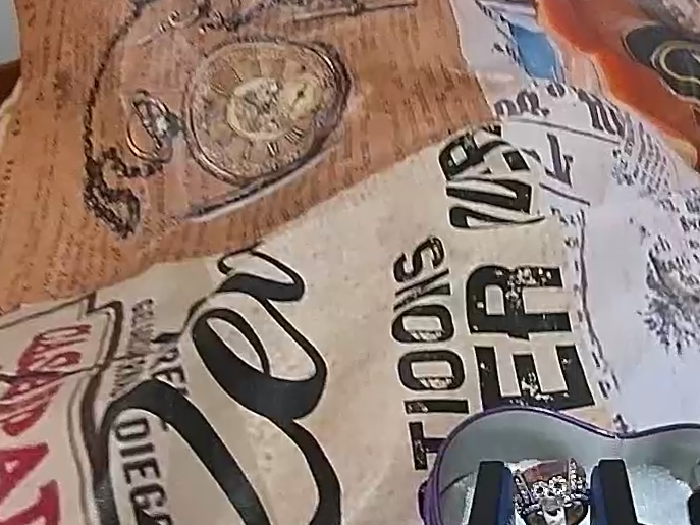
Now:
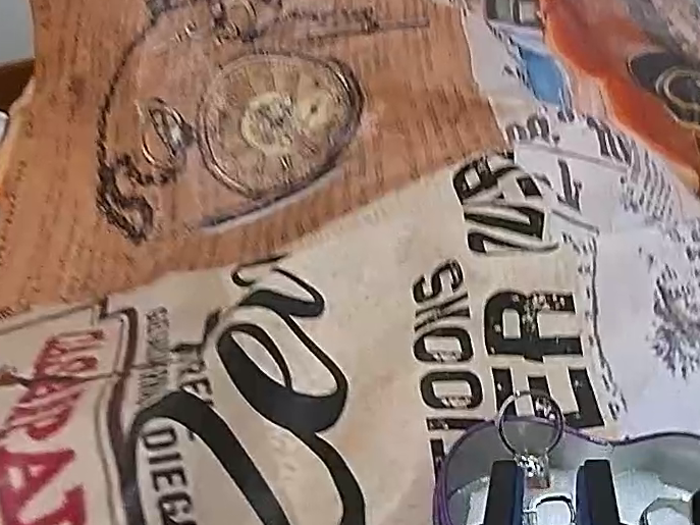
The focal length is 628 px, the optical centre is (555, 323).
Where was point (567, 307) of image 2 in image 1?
[553, 281]
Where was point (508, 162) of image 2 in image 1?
[495, 137]
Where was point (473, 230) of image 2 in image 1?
[455, 205]
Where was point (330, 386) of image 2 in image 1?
[309, 371]
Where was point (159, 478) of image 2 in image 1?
[131, 471]
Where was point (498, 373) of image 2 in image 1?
[481, 352]
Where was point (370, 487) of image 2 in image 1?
[347, 475]
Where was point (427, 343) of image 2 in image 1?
[406, 322]
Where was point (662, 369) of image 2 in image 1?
[656, 344]
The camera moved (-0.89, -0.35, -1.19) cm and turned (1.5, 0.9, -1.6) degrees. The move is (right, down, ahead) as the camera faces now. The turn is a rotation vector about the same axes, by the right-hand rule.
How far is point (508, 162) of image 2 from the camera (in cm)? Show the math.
Same point in image 1: (495, 137)
Lens distortion: small
Corrected for the turn = (495, 137) rotated by (-1.5, -0.9, 1.6) degrees = (490, 153)
Shift in x = 490 - 508 = -18 px
Pixels from centre = 490 - 555 = -65 px
Depth = (focal length × move right - pixels from centre × move ahead) / shift = (628 × (-0.89) - (-65) × (-1.19)) / (-18) = (-558.92 - 77.35) / (-18) = -636.27 / (-18) = 35.3 cm
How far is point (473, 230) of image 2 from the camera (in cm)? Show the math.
Same point in image 1: (455, 205)
Lens distortion: small
Corrected for the turn = (455, 205) rotated by (-1.5, -0.9, 1.6) degrees = (448, 219)
Shift in x = 448 - 473 = -25 px
Pixels from centre = 448 - 555 = -107 px
Depth = (focal length × move right - pixels from centre × move ahead) / shift = (628 × (-0.89) - (-107) × (-1.19)) / (-25) = (-558.92 - 127.33) / (-25) = -686.25 / (-25) = 27.4 cm
